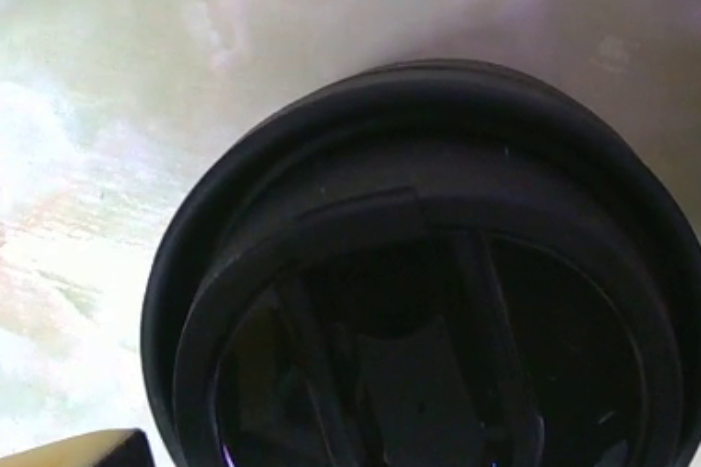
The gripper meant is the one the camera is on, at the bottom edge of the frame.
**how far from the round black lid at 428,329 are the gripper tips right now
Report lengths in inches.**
~0.7 in

